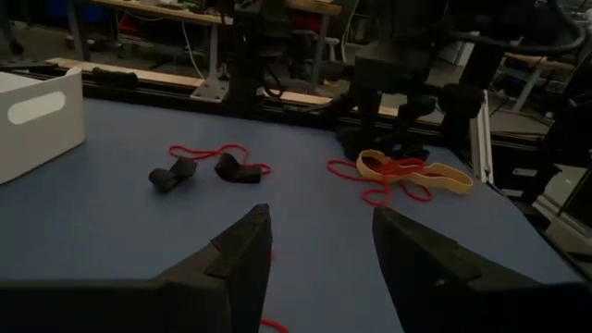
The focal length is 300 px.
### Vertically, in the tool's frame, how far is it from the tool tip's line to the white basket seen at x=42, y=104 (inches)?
Up by 0.7 in.

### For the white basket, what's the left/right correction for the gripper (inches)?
Left by 9.8 in.

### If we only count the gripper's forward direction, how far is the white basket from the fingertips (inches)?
Approximately 7.2 in.

